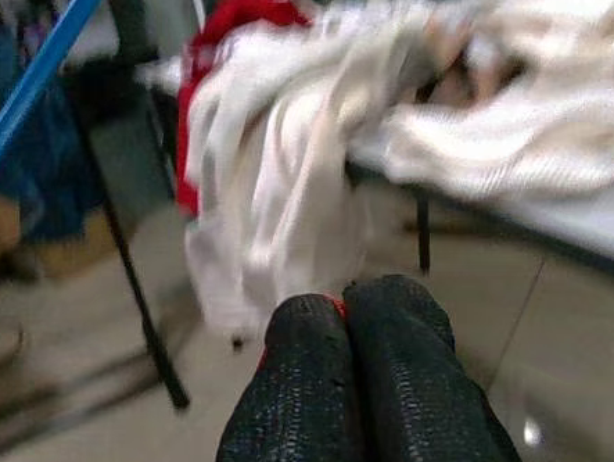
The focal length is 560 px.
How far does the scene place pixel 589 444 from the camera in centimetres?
90.6

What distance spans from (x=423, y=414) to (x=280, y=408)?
0.052 feet

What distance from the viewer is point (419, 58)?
0.39 m

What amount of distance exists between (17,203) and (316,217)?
0.81 m

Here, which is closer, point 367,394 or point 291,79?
point 367,394

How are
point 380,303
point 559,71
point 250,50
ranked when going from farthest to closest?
point 250,50 → point 559,71 → point 380,303

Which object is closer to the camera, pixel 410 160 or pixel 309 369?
pixel 309 369

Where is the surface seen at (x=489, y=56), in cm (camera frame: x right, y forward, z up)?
(12.6, 38.6, 12.0)

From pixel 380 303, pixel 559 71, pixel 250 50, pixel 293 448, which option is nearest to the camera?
pixel 293 448

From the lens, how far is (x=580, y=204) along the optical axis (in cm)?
25.8

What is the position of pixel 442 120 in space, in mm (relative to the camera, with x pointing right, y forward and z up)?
(90, 371, 74)

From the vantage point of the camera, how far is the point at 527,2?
0.37 metres

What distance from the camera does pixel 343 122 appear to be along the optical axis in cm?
39.0

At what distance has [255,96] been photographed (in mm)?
440

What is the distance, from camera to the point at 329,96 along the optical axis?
394mm

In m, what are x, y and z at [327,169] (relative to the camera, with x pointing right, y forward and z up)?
(0.013, 0.380, 0.041)

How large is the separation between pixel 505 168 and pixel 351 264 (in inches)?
6.64

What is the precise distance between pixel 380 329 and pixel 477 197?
0.723 ft

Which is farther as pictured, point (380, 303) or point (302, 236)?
point (302, 236)

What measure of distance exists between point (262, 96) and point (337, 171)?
10.3 centimetres

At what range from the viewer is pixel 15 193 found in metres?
0.99

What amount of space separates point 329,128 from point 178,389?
3.067 feet

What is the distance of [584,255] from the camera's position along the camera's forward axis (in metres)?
0.24
